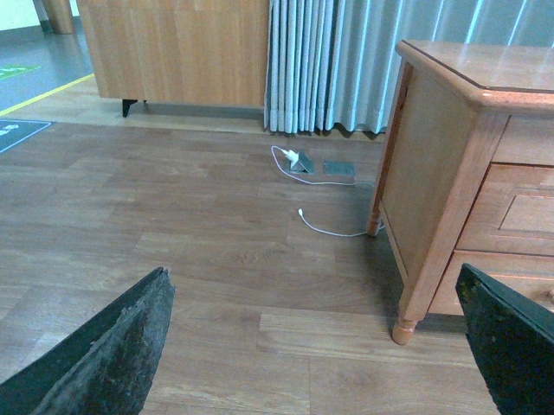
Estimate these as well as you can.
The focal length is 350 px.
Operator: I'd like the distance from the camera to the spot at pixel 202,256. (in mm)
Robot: 931 millimetres.
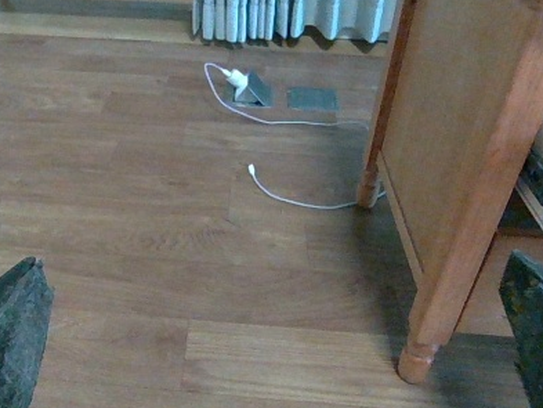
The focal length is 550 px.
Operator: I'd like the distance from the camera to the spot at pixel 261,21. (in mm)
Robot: 1631 millimetres.
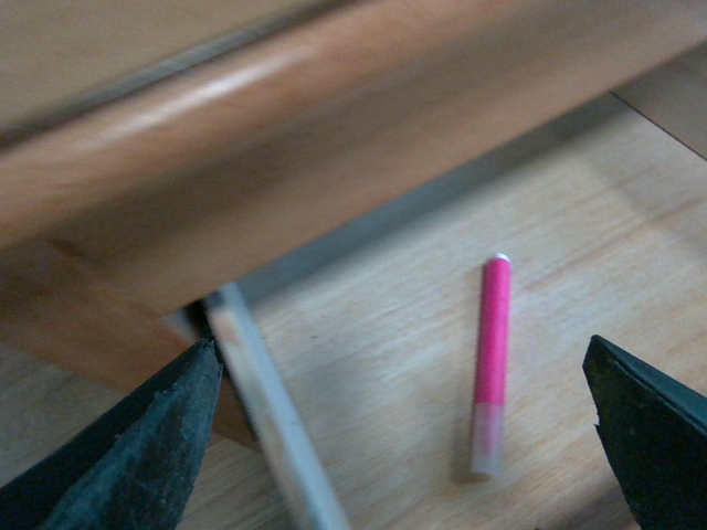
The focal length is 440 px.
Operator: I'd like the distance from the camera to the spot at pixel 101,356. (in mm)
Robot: 165 millimetres.
